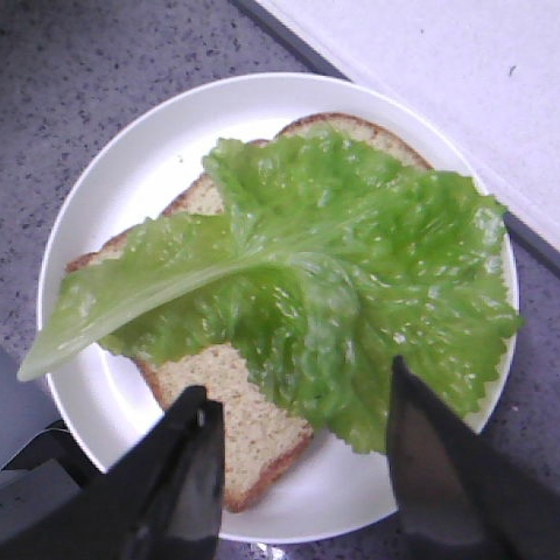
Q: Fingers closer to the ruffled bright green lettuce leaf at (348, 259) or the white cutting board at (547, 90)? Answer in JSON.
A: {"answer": "ruffled bright green lettuce leaf"}
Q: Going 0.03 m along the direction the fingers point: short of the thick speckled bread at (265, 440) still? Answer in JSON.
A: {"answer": true}
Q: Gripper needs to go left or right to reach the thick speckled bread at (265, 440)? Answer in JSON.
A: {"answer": "left"}
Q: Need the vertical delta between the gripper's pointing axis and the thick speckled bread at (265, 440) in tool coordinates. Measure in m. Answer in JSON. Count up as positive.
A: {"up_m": -0.060}
